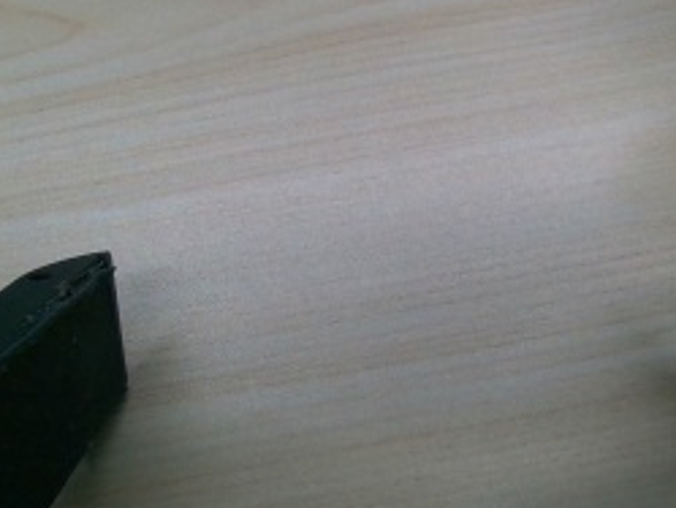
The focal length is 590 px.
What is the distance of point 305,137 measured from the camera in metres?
0.115

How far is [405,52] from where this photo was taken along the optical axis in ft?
0.410

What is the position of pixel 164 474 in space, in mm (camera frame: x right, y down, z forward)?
(-27, 34, 93)

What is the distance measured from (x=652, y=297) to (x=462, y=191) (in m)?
0.037

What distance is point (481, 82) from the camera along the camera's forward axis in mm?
121

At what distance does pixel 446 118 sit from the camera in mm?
116

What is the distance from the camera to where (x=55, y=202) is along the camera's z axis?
0.110 m

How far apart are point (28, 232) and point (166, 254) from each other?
0.026m

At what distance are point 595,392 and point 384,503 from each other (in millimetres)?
38

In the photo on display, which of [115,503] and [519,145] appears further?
[519,145]

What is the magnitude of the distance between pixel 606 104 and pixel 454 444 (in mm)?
75

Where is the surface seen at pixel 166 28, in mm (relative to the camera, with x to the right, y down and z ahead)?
(-38, -50, 130)

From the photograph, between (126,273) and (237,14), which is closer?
(126,273)

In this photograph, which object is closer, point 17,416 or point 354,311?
point 17,416

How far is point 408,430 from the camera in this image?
0.299 feet

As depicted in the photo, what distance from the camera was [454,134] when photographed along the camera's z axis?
115 millimetres

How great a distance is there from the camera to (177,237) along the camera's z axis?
106mm

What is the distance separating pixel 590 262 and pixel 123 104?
95 millimetres

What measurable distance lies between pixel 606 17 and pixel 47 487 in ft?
0.448

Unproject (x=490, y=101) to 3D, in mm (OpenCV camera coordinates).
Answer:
(31, -31, 118)

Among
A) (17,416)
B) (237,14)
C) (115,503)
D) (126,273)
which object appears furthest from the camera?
(237,14)

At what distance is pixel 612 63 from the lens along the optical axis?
0.401 feet

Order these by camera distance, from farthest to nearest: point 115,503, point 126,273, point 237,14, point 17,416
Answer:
point 237,14 → point 126,273 → point 115,503 → point 17,416
